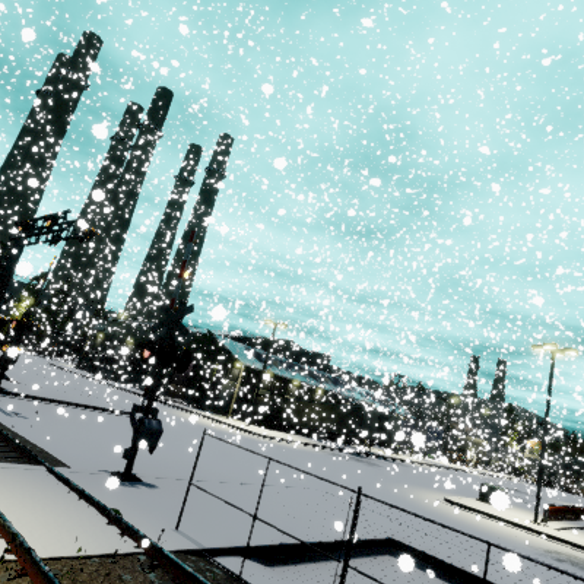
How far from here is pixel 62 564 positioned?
726 cm

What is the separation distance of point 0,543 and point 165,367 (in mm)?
6256

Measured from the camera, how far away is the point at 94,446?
17991 millimetres

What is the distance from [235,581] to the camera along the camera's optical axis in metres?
8.37

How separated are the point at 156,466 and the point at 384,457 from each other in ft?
127

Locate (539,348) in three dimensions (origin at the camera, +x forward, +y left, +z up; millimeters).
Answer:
(28337, -15237, -3468)

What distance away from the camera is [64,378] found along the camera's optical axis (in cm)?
4845

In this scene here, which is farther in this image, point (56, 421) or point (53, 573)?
point (56, 421)

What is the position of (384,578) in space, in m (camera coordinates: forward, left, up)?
(11.68, -2.30, -7.08)

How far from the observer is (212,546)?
946cm

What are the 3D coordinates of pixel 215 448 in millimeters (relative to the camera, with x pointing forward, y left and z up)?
(25432, 4073, -8396)

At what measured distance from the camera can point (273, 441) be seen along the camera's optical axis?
3809 cm

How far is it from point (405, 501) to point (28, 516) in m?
19.5

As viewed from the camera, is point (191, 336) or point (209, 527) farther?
point (191, 336)

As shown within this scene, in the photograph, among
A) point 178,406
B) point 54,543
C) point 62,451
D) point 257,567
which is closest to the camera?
point 54,543

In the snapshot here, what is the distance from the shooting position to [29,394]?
2606 centimetres

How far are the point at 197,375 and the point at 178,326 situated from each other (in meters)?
38.0

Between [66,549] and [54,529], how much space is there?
2.94ft

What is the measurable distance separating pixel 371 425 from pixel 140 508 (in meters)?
37.7

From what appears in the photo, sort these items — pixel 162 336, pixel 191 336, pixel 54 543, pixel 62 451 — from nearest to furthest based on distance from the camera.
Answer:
pixel 54 543
pixel 162 336
pixel 62 451
pixel 191 336

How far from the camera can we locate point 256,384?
56.0 m

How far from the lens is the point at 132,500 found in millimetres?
11280

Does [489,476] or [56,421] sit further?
[489,476]
